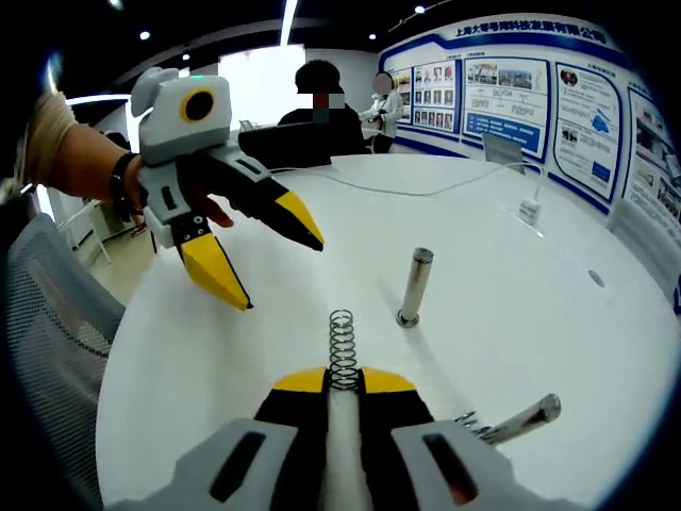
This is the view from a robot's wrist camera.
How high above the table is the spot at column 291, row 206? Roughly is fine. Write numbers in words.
seven centimetres
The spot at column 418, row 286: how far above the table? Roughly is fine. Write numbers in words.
four centimetres
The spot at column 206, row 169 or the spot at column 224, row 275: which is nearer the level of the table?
the spot at column 224, row 275
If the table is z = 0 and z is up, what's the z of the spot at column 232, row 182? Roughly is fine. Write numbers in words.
nine centimetres
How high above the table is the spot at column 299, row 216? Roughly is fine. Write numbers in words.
six centimetres
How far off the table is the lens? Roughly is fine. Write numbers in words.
thirteen centimetres
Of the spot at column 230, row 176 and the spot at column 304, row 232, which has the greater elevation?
the spot at column 230, row 176
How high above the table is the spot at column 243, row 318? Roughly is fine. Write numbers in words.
zero centimetres
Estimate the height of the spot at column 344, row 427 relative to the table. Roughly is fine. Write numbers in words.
zero centimetres
